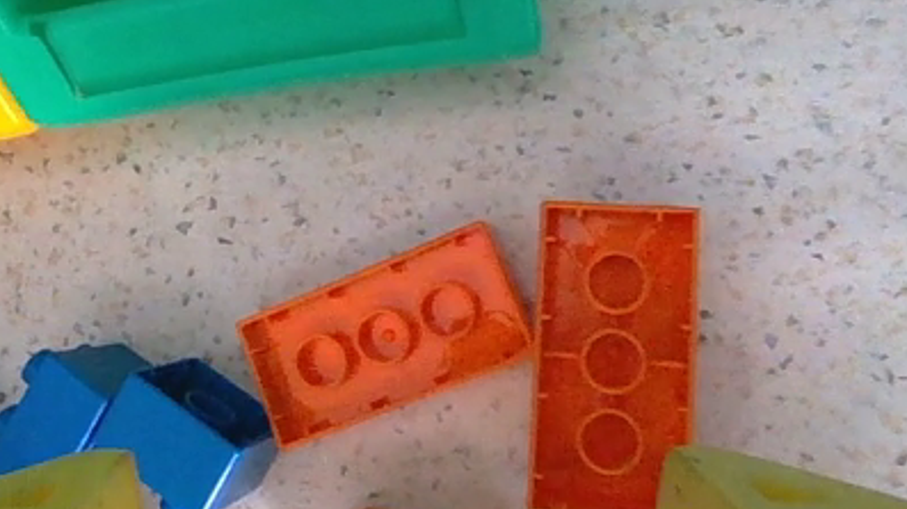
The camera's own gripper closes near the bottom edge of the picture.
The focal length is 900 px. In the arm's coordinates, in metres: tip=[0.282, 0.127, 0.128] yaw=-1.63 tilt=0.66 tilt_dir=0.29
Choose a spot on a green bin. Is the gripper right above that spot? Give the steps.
Green bin: at (270, 19)
Going straight down, the gripper lands at: (529, 392)
Offset right in the picture ≈ -0.046 m
Offset up in the picture ≈ 0.079 m
Picture right, in the arm's axes = (cos(yaw), sin(yaw)) = (cos(-1.63), sin(-1.63)) = (-0.059, -0.998)
Picture up, in the arm's axes = (-sin(yaw), cos(yaw)) = (0.998, -0.059)
Move = offset right · picture right + offset up · picture up = -0.046 · (-0.059, -0.998) + 0.079 · (0.998, -0.059) = (0.082, 0.041) m
New position = tip + move = (0.282, 0.127) + (0.082, 0.041) = (0.364, 0.168) m
Distance to move = √(0.082² + 0.041²) = 0.092 m
Lined up (within 0.02 m)? 0.092 ≥ 0.02, so no
